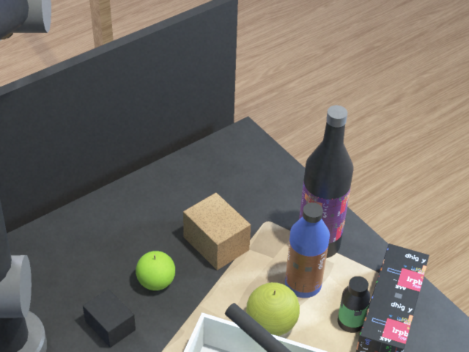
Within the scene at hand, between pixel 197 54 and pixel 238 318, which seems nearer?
pixel 238 318

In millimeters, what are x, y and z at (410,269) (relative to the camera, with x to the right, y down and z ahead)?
(281, 149, 1428)

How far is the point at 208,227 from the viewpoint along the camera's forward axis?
4.843 feet

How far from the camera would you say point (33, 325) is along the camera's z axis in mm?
1373

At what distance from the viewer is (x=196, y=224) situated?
4.859 ft

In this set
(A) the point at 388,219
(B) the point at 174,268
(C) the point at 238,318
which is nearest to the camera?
(C) the point at 238,318

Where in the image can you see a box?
(216, 231)

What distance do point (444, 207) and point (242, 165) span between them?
1214mm

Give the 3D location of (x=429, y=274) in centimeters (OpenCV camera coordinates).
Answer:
(55.2, 27.9, 253.1)

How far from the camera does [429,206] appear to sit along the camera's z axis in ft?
8.900

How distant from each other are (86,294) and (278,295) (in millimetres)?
322

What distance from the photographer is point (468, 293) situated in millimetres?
2488

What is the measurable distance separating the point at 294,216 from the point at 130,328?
1.210ft

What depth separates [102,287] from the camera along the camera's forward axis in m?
1.471

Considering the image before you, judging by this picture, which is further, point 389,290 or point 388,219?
point 388,219

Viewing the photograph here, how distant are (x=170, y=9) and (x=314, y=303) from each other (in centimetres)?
212.6

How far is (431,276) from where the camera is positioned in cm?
252.6

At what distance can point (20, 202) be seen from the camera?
5.273 feet
